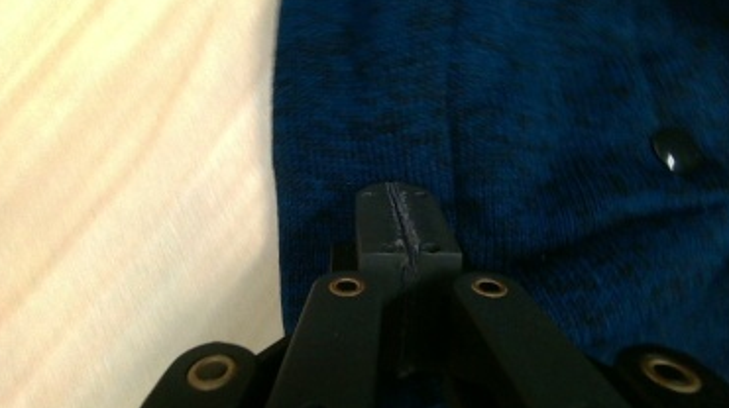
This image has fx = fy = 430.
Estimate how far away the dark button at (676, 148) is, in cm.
10.5
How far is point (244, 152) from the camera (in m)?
0.119
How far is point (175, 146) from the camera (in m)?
0.118
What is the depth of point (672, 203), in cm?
10.0
